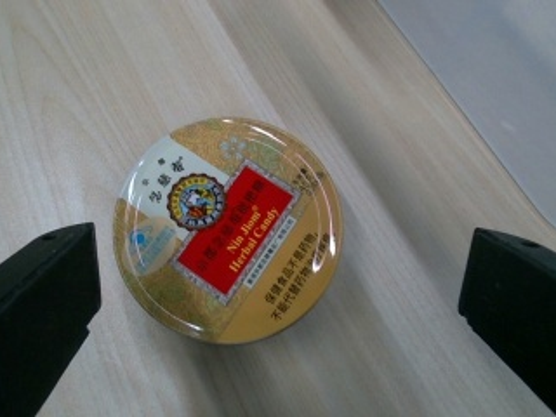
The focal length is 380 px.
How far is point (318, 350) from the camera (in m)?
0.13
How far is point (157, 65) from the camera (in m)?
0.16
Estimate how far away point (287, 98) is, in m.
0.15
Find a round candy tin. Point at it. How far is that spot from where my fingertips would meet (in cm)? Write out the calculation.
Where the fingertips would meet: at (270, 230), depth ≈ 11.2 cm
Round candy tin: at (226, 216), depth ≈ 11.5 cm
Forward = object depth - fingertip depth = 11.5 - 11.2 = 0.3 cm
Right of the fingertips ≈ -1.3 cm
Down from the fingertips ≈ -0.4 cm
Straight-line distance = √(forward² + right² + down²) = √(0.3² + (-1.3)² + (-0.4)²) = 1.4 cm
